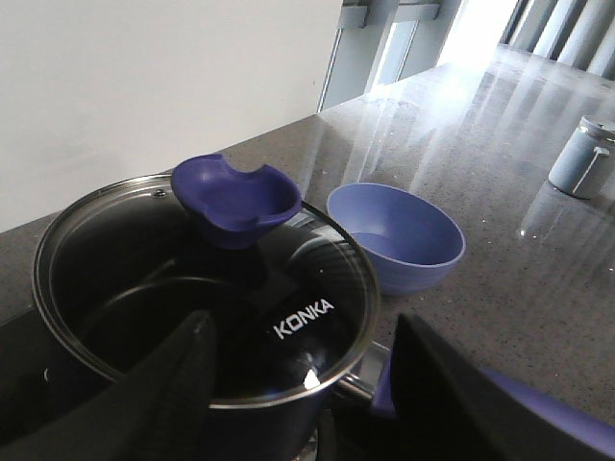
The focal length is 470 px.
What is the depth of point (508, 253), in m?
0.622
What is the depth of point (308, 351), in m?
0.203
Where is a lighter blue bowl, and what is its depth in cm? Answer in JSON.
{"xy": [413, 244], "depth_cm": 54.7}
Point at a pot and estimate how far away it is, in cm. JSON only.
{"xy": [276, 324], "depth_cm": 20.9}
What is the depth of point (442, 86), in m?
1.262
